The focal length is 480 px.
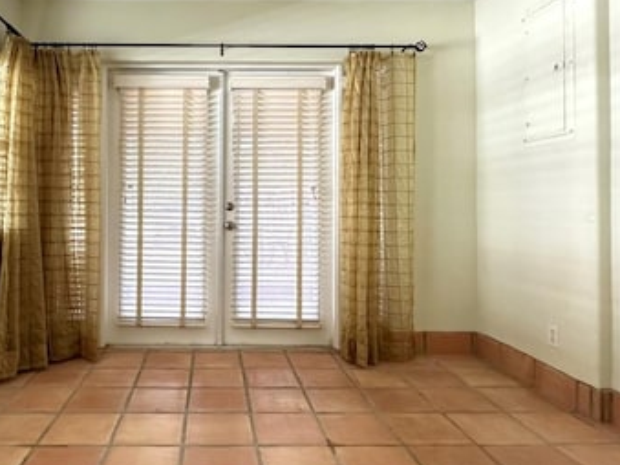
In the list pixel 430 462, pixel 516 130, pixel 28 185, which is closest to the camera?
pixel 430 462

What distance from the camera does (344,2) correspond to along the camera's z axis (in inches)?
125

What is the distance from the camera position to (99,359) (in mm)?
2844

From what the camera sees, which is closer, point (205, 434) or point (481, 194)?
point (205, 434)

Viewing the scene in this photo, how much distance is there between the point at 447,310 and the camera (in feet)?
11.3

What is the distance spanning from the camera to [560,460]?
2.15 metres

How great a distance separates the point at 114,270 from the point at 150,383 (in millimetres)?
880

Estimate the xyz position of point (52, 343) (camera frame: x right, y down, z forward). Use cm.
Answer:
(-160, 68, 272)

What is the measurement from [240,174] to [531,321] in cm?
186

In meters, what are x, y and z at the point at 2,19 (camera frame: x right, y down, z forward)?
(-1.77, -1.23, 2.37)

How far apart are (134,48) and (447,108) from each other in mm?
2118

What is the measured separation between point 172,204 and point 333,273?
1181 millimetres

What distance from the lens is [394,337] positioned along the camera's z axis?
10.6 feet

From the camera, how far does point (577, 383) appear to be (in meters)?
2.61

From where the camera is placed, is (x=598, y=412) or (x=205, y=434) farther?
(x=598, y=412)

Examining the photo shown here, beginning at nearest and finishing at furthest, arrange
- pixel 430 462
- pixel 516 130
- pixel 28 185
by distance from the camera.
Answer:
1. pixel 430 462
2. pixel 28 185
3. pixel 516 130

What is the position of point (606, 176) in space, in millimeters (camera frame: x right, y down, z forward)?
(1292, -271, 2469)

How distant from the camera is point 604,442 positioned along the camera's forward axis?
7.67 feet

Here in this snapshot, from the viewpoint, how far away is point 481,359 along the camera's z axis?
3.38m

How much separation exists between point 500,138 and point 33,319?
3.00 m

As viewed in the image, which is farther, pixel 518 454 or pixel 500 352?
pixel 500 352

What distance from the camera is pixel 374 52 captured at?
10.2 feet

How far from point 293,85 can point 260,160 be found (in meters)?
0.56
